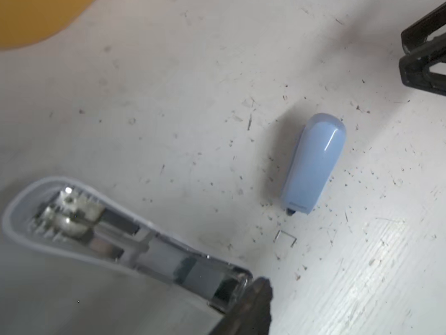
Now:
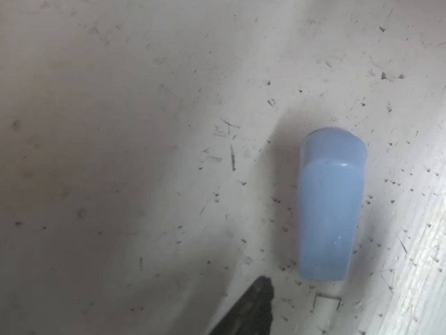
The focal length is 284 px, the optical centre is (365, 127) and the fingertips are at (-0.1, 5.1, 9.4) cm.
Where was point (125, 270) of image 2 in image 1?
[149, 170]
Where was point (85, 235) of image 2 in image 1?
[128, 136]
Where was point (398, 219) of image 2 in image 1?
[347, 198]
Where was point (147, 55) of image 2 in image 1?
[213, 41]
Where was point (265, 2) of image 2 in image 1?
[297, 40]
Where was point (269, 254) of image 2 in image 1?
[256, 192]
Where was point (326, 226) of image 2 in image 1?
[309, 175]
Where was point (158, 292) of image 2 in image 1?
[168, 193]
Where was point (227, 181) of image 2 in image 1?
[241, 135]
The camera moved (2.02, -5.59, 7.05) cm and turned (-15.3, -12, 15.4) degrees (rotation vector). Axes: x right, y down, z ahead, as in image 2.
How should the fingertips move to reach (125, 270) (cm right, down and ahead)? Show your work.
Match in image 1: (149, 170)
Lens distortion: small
Without the rotation = (149, 170) rotated by (15.3, 12, -15.4) degrees = (241, 135)
Shift in y = 135 - 270 = -135 px
Pixels from centre = 135 - 127 = 8 px
Depth = (focal length * move down - pixels from centre * move ahead) / shift = (284 * (-5.59) - 8 * 7.05) / (-135) = (-1587.56 - 56.4) / (-135) = -1643.96 / (-135) = 12.2 cm
Right of the camera ≈ -10.3 cm
Down from the camera ≈ 5.8 cm
From the fingertips = (right, down, depth) - fingertips = (-10.3, 5.8, 12.2) - (-0.1, 5.1, 9.4) = (-10.2, 0.7, 2.8) cm
Would closing now pinch that exact spot? no
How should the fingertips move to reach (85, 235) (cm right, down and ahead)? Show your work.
Match in image 1: (128, 136)
Lens distortion: small
Without the rotation = (128, 136) rotated by (15.3, 12, -15.4) degrees = (214, 112)
Shift in x = 214 - 85 = 129 px
Pixels from centre = 214 - 365 = -151 px
Depth = (focal length * move right - pixels from centre * move ahead) / shift = (284 * 2.02 - (-151) * 7.05) / 129 = (573.68 - (-1064.55)) / 129 = 1638.23 / 129 = 12.7 cm
Right of the camera ≈ -12.6 cm
Down from the camera ≈ 4.5 cm
From the fingertips = (right, down, depth) - fingertips = (-12.6, 4.5, 12.7) - (-0.1, 5.1, 9.4) = (-12.5, -0.6, 3.3) cm
Would closing now pinch that exact spot? no
